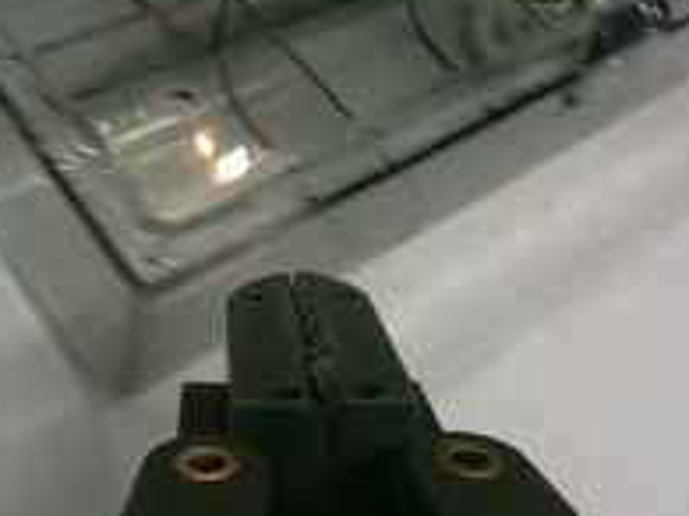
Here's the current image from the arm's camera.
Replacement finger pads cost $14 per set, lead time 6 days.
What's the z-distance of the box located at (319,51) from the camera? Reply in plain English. The camera sees the box located at (319,51) at a depth of 19.0 cm.
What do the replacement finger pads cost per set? $14 per set
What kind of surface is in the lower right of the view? It's a plain, pale white or light grey surface.
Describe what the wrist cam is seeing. A closed black gripper points toward a clear, see-through container with some wires and a bright glare spot, over a pale surface.
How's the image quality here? Soft and a bit blurry
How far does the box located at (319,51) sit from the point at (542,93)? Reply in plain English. The distance of the point at (542,93) from the box located at (319,51) is about 7.0 cm.
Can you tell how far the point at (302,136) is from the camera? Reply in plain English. Looking through the camera, the point at (302,136) is about 17.4 cm away.
